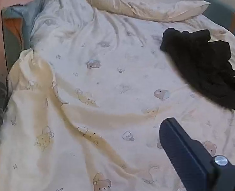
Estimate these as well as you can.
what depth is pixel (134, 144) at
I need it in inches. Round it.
19

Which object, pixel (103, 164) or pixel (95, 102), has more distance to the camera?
pixel (95, 102)

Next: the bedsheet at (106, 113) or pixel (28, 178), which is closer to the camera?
pixel (28, 178)

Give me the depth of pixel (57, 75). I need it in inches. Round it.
23

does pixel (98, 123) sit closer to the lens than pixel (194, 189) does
No

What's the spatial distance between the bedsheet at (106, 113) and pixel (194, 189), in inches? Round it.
18

